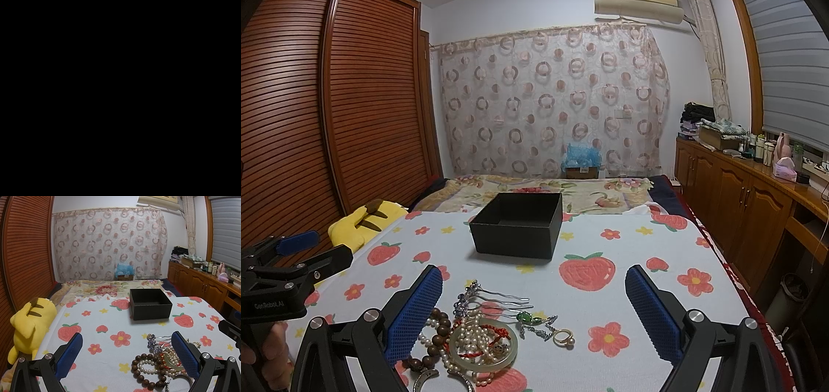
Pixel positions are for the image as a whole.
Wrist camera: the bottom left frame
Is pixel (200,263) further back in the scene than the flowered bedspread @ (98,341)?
yep
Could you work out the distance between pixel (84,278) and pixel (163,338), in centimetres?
The distance is about 215.1 centimetres.
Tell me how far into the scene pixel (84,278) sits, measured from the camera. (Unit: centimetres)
It's about 218.7 centimetres away.
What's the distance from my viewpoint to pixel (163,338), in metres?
I'd say 0.267 metres.
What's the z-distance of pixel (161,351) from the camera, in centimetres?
Pixel (161,351) sits about 21.6 centimetres away.
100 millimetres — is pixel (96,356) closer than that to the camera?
nope
